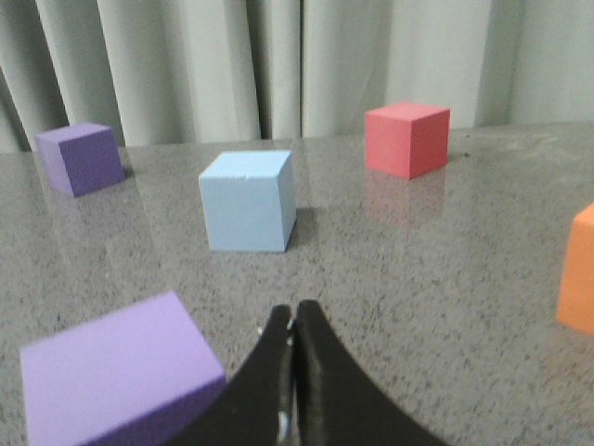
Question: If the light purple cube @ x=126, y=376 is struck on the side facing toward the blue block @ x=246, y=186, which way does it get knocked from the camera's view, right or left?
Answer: Left

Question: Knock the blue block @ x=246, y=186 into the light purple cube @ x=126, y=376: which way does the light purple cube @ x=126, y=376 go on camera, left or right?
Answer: Left

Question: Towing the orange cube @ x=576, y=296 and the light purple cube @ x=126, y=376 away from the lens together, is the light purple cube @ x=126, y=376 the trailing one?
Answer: Yes

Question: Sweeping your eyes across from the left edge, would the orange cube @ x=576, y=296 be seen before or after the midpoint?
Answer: After

